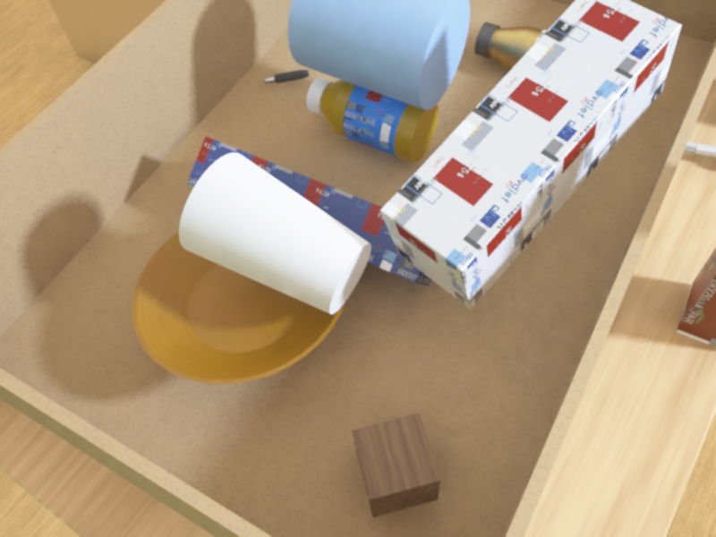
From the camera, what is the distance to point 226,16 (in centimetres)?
59.6

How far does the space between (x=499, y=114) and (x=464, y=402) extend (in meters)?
0.191

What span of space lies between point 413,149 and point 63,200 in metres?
0.278

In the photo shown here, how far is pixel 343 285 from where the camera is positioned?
0.410 m

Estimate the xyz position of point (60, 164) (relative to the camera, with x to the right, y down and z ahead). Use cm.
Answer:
(-22.0, -7.7, 49.4)

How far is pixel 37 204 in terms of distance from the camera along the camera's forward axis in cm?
49.0

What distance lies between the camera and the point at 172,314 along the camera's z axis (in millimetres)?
465

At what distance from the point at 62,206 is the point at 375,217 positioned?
242mm

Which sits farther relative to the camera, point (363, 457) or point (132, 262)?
point (132, 262)

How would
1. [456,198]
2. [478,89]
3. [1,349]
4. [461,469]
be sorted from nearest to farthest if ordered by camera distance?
[456,198] → [461,469] → [1,349] → [478,89]

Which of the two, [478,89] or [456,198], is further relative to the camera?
[478,89]

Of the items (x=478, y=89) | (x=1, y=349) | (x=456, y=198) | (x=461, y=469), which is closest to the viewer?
(x=456, y=198)

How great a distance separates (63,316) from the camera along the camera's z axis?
0.514 m

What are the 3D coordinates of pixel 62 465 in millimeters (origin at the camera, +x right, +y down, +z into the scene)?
(-200, 133, 451)

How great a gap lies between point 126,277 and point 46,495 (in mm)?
170

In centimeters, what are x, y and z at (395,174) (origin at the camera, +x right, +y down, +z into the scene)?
(3.2, -8.1, 57.1)

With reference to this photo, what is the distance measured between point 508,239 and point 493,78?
28.1cm

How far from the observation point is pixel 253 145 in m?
0.601

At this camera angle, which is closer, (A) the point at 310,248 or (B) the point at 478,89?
(A) the point at 310,248

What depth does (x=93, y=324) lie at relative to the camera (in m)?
0.508

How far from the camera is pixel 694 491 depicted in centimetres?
110.8

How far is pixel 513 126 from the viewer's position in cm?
40.0

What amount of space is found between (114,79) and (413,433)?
34.4 centimetres
